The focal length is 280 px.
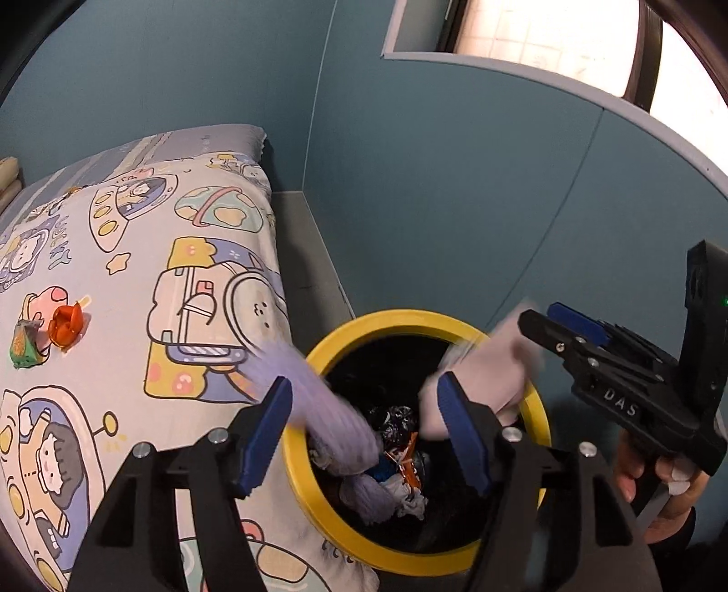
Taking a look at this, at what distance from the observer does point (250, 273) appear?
0.361 meters

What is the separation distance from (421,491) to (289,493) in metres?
0.241

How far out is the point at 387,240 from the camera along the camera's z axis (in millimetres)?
724

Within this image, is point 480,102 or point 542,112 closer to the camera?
point 542,112

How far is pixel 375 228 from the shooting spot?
30.64 inches

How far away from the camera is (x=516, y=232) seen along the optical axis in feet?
1.156

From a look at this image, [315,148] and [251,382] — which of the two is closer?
[251,382]

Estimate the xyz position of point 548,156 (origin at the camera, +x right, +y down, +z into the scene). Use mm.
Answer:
(242, -201, 268)

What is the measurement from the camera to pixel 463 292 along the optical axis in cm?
48.3

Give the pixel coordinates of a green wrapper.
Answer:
(25, 348)

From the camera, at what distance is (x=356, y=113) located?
0.777 meters

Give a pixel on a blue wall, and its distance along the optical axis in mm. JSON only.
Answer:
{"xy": [455, 181], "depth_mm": 451}

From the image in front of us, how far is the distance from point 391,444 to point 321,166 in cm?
124.4

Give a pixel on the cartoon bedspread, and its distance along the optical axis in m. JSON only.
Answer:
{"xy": [136, 254], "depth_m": 0.312}

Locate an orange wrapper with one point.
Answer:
(66, 320)

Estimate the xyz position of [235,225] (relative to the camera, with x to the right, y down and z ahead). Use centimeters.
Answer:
(-21.4, -14.0, 41.6)

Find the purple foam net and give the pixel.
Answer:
[328, 410]

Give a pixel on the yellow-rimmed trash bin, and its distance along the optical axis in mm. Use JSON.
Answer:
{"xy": [364, 334], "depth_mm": 279}

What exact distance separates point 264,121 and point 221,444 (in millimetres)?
1637

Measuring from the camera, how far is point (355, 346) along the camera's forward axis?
0.280 meters

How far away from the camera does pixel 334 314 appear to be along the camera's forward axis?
100.5cm

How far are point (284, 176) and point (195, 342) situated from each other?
154.4 centimetres

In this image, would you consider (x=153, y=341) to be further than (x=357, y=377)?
No
